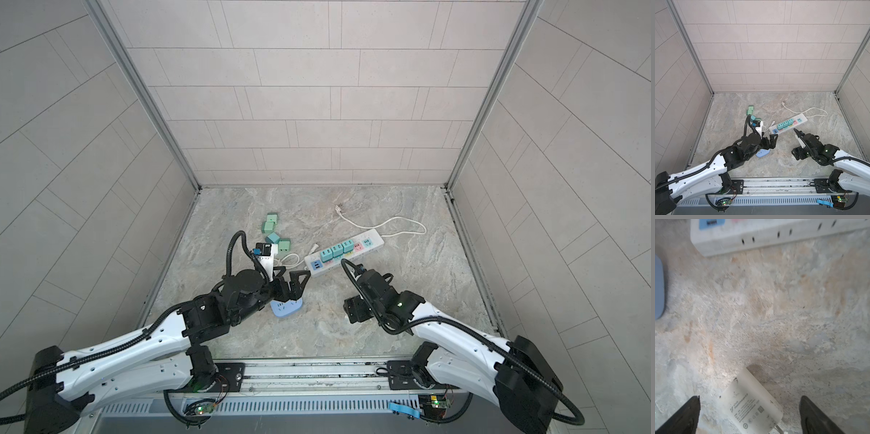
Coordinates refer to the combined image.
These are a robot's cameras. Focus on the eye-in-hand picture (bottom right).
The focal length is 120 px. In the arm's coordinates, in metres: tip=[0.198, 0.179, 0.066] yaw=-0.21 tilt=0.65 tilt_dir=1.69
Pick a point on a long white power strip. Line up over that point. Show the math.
Long white power strip: pixel (766, 239)
Where the gripper would land: (755, 389)
Gap right in the picture ≈ 0.015 m
Gap up in the picture ≈ 0.166 m
Picture right, in the arm's axes = (cos(yaw), sin(yaw)) = (cos(-0.21), sin(-0.21)) = (0.978, -0.208)
Picture up, in the arm's axes = (-sin(yaw), cos(yaw)) = (0.208, 0.978)
Move = gap right · picture right + gap up · picture up = 0.015 · (0.978, -0.208) + 0.166 · (0.208, 0.978) = (0.049, 0.159) m
New position = tip + move = (0.198, 0.179) + (0.049, 0.159) = (0.247, 0.338) m
Length of the move = √(0.049² + 0.159²) = 0.166 m
Already lined up (within 0.02 m)? 0.166 ≥ 0.02, so no
